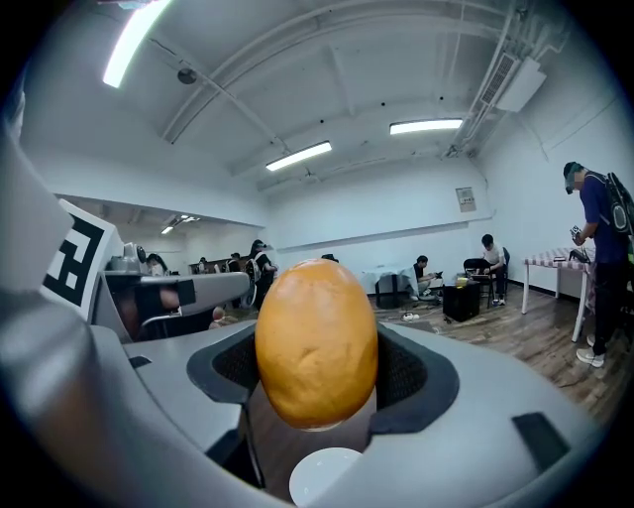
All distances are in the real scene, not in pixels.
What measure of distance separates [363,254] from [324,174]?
7.985 ft

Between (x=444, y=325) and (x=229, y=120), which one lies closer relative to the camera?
(x=444, y=325)

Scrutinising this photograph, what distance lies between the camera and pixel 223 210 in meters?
3.23

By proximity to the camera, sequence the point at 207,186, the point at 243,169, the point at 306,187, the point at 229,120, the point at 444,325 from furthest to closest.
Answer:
1. the point at 306,187
2. the point at 243,169
3. the point at 207,186
4. the point at 229,120
5. the point at 444,325

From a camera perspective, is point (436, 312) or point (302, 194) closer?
point (436, 312)

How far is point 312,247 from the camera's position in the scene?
14.222 feet

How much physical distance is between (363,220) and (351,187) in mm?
986

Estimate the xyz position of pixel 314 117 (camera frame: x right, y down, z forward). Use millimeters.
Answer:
(-58, -2477, 2335)

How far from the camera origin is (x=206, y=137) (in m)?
2.27

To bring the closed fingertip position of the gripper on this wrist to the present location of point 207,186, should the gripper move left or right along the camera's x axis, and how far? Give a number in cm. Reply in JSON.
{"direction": "left", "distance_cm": 248.7}

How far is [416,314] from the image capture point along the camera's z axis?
228.3 centimetres

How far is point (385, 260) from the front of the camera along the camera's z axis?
3.60 meters

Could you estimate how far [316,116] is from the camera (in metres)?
2.31

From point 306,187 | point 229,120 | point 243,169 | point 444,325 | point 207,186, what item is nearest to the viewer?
point 444,325

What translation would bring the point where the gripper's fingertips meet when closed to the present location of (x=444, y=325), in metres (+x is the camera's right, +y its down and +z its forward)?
(1.861, 1.085, 1.570)

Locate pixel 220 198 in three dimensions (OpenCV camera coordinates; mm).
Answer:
(-2328, -1180, 3156)

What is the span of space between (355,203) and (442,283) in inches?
117.43

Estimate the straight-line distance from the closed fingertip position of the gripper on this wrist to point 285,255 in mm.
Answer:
4669

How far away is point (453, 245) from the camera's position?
296.0cm

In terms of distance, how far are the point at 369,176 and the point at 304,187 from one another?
6.214 ft

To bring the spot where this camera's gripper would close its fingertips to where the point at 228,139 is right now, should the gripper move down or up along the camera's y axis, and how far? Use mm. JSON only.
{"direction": "up", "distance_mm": 2361}

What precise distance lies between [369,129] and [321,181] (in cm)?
193.0

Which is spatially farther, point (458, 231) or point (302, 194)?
point (302, 194)

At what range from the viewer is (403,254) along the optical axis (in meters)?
3.44

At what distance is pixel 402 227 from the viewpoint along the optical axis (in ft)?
11.21

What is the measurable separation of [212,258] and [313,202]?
516.4cm

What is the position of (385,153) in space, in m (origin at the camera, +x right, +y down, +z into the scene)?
(1.698, -2.361, 3.205)
